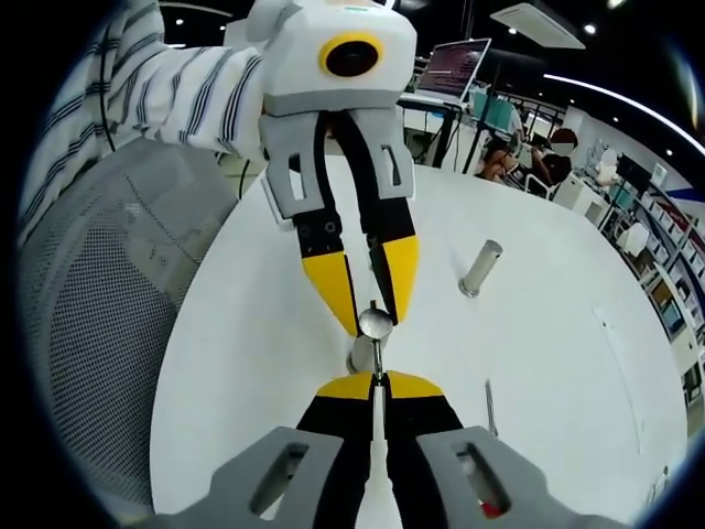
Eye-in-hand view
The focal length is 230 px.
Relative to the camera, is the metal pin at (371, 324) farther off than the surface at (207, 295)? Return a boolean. False
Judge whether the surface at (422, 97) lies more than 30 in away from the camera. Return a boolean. False
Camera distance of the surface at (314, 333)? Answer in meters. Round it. 0.18
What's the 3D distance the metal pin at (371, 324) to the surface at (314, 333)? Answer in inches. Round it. 3
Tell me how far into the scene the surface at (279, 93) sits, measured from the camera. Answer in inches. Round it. 3
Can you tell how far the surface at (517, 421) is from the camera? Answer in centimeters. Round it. 14
